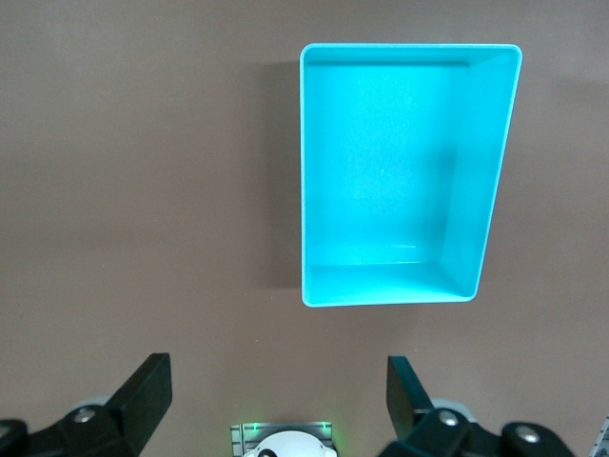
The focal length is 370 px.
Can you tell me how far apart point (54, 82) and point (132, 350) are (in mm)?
427

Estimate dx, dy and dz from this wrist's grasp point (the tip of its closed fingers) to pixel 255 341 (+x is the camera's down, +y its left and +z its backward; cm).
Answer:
(13.1, 7.7, -46.9)

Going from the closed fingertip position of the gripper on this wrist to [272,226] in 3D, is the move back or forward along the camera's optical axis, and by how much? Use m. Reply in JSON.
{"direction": "forward", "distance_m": 0.395}

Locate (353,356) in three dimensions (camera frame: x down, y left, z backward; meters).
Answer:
(0.225, -0.083, -0.656)

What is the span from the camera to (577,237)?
1.948ft

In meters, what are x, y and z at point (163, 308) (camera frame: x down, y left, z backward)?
(0.129, 0.234, -0.599)

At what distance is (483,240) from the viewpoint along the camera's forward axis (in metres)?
0.476

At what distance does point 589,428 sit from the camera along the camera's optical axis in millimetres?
757

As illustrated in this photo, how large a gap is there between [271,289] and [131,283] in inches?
8.70

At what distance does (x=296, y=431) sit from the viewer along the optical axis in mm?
713

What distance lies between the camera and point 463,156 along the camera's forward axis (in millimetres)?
515

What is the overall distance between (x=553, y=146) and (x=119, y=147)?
2.042ft

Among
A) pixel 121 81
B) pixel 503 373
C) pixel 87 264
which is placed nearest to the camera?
pixel 121 81

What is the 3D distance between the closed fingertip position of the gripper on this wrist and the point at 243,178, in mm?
398

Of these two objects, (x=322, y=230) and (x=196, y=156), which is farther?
(x=322, y=230)

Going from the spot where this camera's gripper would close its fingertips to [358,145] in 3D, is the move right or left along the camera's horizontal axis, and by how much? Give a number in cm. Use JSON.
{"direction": "right", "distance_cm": 8.4}

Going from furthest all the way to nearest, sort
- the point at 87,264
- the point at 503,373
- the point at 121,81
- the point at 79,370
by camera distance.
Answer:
the point at 503,373
the point at 79,370
the point at 87,264
the point at 121,81

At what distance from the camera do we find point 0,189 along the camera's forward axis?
51.6cm

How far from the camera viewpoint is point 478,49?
1.317ft

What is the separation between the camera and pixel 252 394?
2.214 ft

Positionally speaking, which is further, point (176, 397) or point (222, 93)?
point (176, 397)

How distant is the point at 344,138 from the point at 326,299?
8.87 inches

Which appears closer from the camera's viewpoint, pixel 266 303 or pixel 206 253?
pixel 206 253

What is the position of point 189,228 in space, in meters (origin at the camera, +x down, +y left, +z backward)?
(-0.003, 0.175, -0.552)

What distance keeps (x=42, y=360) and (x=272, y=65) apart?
0.615 meters

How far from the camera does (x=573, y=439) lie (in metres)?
0.766

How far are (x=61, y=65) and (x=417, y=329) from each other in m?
0.660
